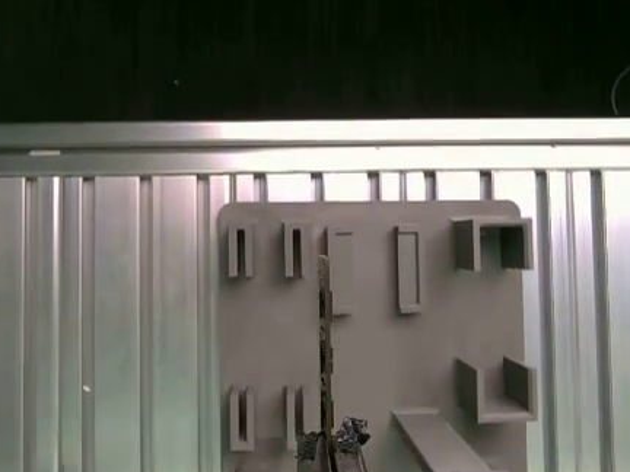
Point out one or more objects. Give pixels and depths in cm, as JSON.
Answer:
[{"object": "grey moulded tray", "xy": [439, 297], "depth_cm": 39.8}]

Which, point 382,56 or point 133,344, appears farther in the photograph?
point 382,56

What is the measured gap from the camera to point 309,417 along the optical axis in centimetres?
37.8

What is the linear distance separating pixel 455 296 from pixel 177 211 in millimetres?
199

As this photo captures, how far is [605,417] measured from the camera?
41.3 cm

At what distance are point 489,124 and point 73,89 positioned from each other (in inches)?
39.90

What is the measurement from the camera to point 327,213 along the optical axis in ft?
1.296

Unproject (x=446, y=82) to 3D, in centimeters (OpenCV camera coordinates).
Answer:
(27.7, -32.4, 121.5)

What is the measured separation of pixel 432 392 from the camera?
0.397m

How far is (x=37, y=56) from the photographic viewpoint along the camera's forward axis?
1.170 m

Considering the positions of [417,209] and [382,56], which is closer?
[417,209]

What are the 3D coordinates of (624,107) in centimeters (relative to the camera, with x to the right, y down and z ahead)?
(66.3, -27.7, 124.8)

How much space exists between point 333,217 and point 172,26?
0.947m

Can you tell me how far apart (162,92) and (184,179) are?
85.8 cm

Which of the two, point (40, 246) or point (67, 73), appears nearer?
point (40, 246)

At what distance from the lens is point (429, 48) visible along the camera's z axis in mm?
1215

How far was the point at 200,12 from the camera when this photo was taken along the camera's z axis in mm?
1185

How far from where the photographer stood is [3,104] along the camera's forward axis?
116.7 centimetres
